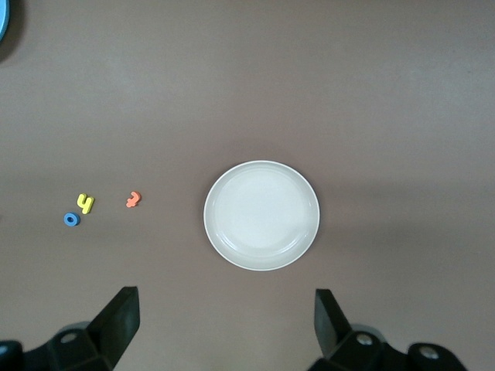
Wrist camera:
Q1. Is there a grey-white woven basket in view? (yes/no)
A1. No.

Q2. Point to a beige plate.
A2. (x=261, y=215)

